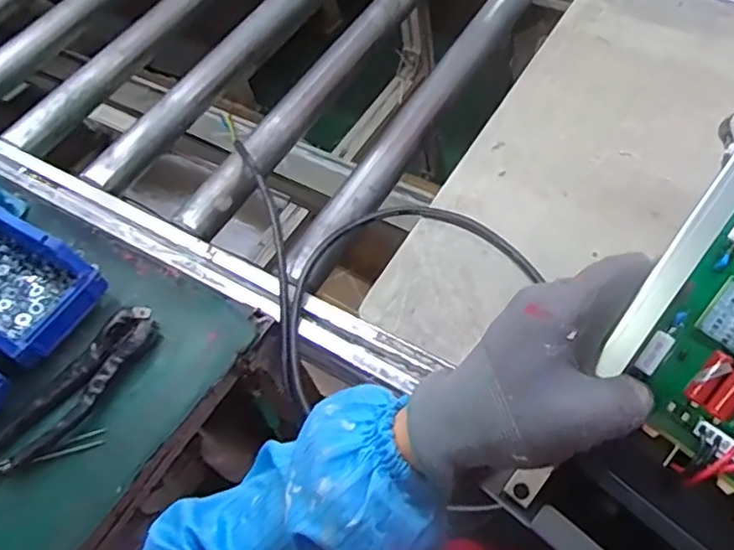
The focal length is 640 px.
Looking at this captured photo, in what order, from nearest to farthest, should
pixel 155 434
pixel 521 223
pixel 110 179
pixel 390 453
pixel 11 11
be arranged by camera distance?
pixel 390 453 < pixel 155 434 < pixel 521 223 < pixel 110 179 < pixel 11 11

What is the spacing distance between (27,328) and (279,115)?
372 mm

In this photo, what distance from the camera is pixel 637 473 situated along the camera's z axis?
32.4cm

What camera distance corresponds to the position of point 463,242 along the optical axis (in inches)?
25.11

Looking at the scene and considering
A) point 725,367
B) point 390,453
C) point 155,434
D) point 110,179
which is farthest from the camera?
point 110,179

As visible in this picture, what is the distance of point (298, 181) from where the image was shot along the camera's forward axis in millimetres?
1101

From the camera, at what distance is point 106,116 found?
1.19 m

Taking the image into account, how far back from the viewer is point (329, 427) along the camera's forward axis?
354 mm

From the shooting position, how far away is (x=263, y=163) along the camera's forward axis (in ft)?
2.61

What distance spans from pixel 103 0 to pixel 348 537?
102.9 centimetres

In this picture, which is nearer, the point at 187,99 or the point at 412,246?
the point at 412,246

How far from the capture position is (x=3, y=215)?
2.187 ft

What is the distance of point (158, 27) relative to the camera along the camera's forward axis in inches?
38.99

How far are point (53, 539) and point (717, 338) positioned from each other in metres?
0.49

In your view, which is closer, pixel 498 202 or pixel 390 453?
pixel 390 453

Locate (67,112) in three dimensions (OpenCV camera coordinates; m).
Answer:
(-0.401, -0.222, 0.906)

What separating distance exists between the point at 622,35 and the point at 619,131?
0.555 ft

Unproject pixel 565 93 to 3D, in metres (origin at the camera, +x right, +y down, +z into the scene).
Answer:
(0.235, -0.214, 0.730)

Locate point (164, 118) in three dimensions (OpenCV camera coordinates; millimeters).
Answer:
(-258, -204, 854)

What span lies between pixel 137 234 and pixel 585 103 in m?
0.52

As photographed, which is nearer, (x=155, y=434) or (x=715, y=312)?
(x=715, y=312)

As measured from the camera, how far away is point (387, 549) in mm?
322

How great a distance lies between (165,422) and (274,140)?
1.267 feet
